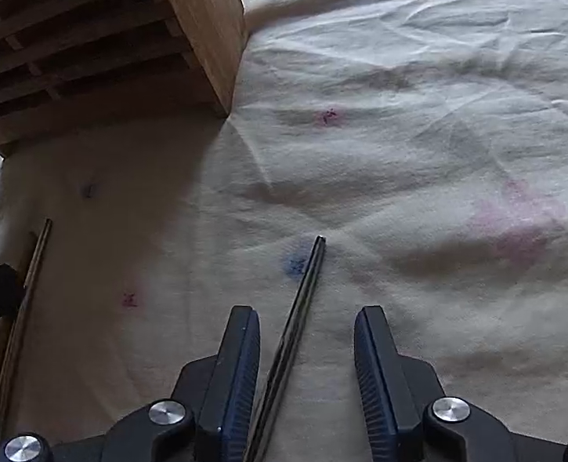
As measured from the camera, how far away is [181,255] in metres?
0.16

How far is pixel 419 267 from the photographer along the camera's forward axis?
0.13 m

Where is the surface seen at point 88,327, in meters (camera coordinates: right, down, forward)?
(-0.067, 0.034, 0.154)

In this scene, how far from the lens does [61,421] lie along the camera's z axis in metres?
0.14

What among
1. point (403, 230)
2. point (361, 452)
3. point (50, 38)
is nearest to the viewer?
point (361, 452)

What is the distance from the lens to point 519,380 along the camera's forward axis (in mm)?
107

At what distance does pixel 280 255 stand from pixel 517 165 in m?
0.08

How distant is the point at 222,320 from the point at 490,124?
0.350 feet

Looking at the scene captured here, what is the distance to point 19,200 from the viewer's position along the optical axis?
7.93 inches

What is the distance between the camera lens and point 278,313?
13.8 cm

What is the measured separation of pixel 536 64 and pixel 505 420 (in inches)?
4.97

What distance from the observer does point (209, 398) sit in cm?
8.8

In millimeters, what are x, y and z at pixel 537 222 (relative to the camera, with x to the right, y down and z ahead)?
(73, -2, 126)

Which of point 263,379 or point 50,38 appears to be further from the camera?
point 50,38

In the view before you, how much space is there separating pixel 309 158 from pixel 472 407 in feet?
0.34

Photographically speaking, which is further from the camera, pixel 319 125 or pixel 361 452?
pixel 319 125

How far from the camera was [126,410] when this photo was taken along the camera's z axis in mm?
135

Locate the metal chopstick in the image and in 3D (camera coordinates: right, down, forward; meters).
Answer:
[286, 364], at (0.000, 0.037, 0.129)
